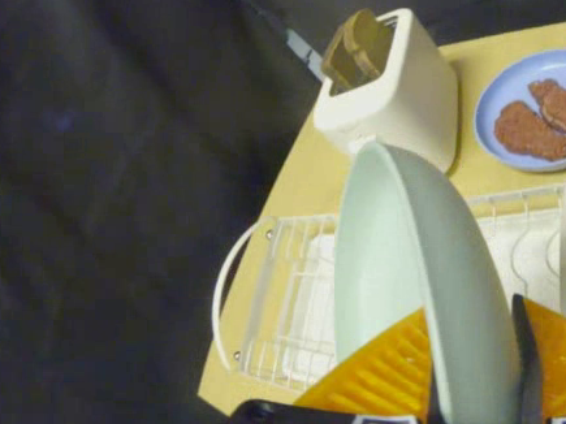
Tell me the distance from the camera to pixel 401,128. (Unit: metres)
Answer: about 0.457 m
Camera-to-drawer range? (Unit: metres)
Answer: not in frame
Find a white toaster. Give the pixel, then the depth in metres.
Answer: 389,89, 0.435 m
